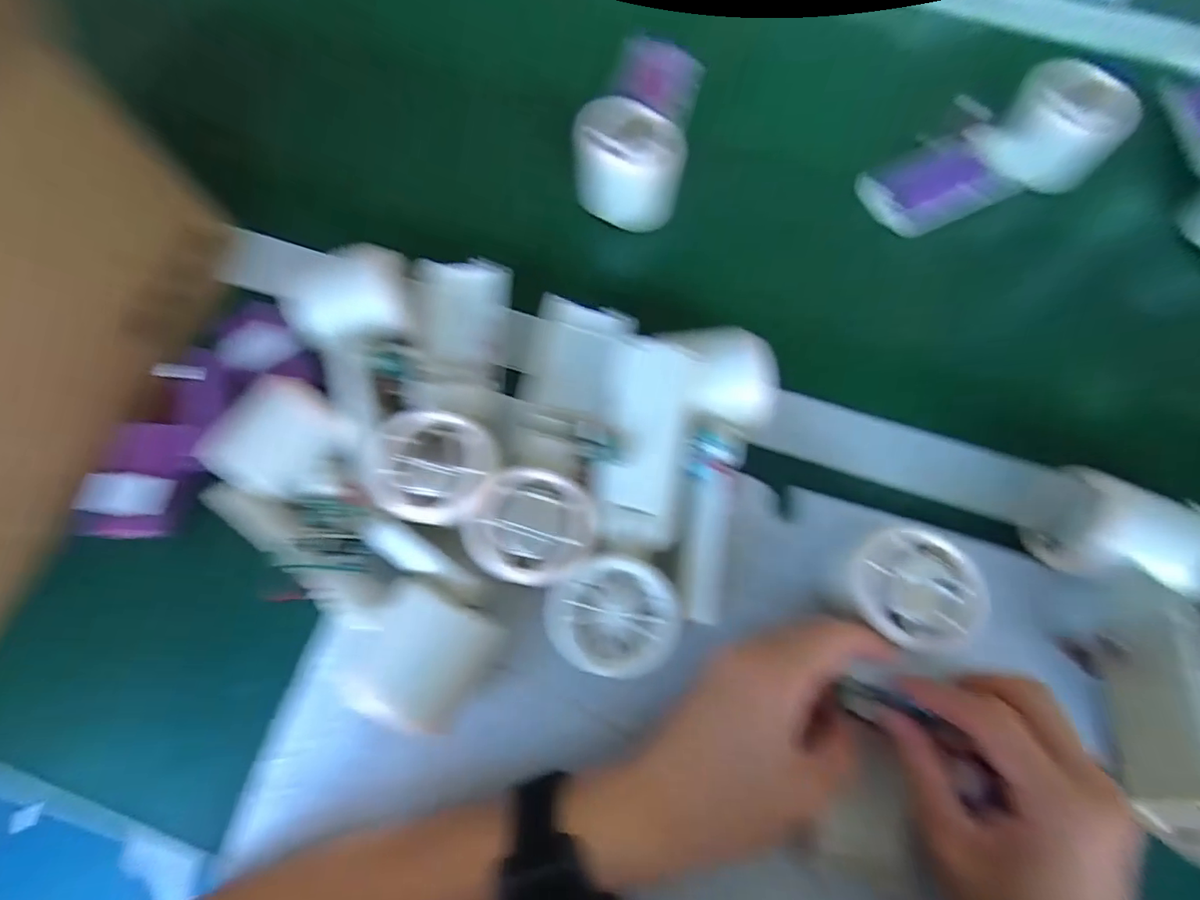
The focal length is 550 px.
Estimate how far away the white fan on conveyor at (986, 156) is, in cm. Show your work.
Edges: (887, 228), (1124, 82)
Real span ≈ 20.4 cm
Span in pixels = sqrt((1124 - 887)^2 + (228 - 82)^2) = 278 px
Depth = focal length * real span / span in pixels = 550 * 20.4 / 278 = 40.4 cm
